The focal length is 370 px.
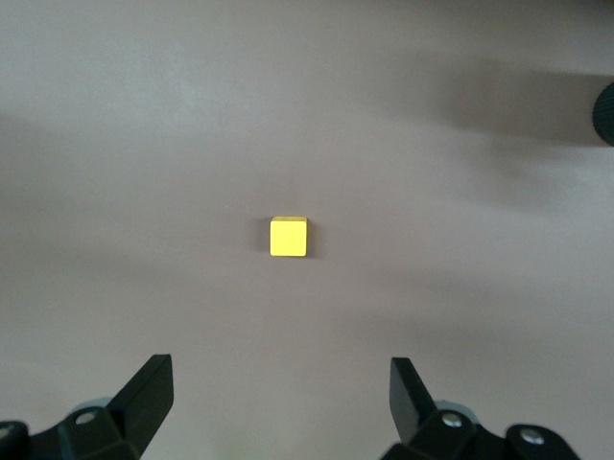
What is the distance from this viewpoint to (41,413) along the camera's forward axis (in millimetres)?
634

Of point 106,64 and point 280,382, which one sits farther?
point 280,382

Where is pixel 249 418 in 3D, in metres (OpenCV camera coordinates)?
(-0.100, 0.314, 0.619)

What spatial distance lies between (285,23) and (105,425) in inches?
21.22

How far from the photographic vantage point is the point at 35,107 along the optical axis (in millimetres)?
548

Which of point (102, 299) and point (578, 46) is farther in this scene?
point (102, 299)

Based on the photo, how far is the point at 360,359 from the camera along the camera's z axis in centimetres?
59.4

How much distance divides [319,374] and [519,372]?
1.043 ft

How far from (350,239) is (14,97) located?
54.2 cm

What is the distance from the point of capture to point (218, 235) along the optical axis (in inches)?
22.43

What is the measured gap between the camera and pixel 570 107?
519 mm

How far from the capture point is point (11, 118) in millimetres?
551

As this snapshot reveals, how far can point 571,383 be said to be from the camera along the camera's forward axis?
586 mm

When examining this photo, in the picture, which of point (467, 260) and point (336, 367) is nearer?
point (467, 260)

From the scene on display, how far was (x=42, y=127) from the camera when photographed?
55.2cm

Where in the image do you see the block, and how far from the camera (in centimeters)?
(287, 238), 51.4 centimeters

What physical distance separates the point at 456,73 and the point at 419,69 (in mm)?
51

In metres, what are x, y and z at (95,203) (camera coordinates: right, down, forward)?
(-0.330, -0.043, 0.568)
